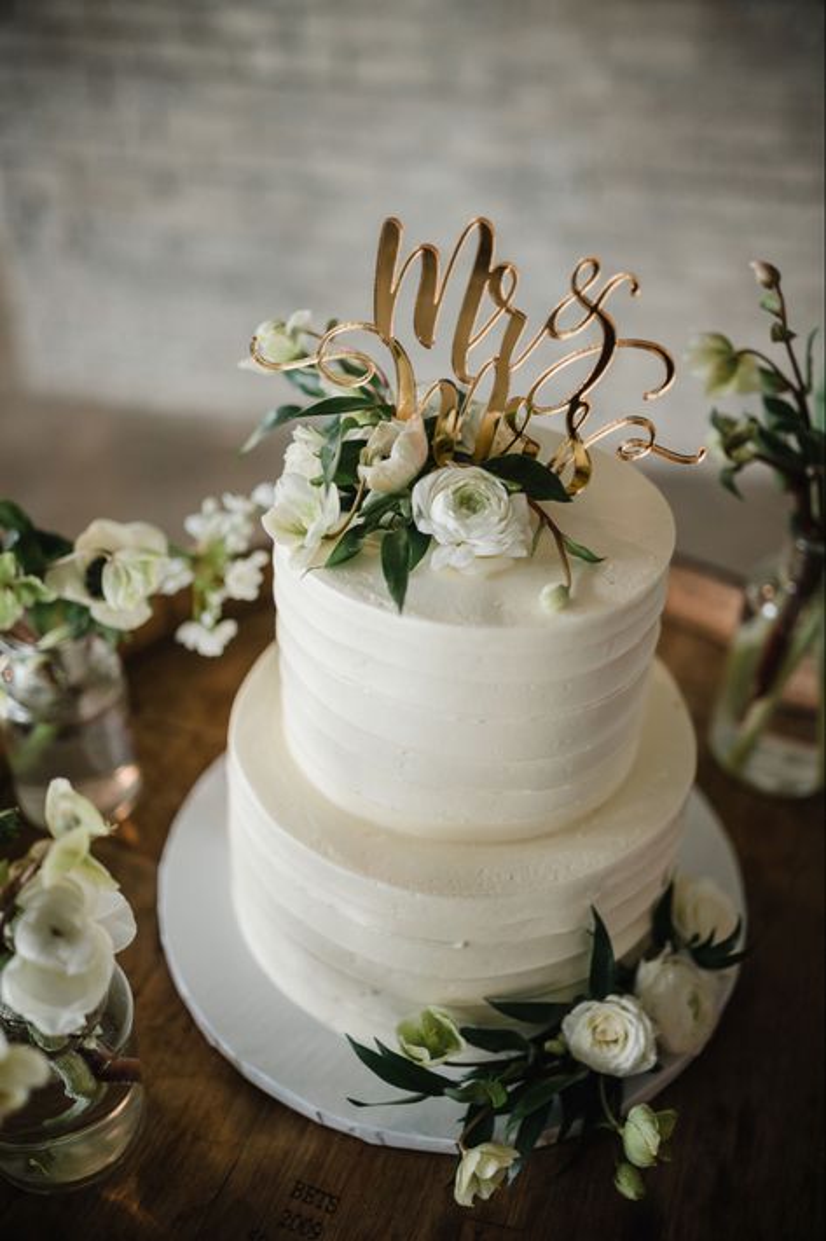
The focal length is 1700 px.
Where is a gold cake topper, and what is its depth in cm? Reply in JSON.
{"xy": [505, 360], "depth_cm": 63.5}
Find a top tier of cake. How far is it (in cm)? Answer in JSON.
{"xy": [479, 674], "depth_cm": 62.9}
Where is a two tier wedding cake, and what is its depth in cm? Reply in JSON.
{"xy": [453, 667], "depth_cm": 62.9}
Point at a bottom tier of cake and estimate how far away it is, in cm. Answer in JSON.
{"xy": [439, 892], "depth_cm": 66.6}
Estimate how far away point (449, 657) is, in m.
0.627
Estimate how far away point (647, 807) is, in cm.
71.2
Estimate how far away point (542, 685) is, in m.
0.636
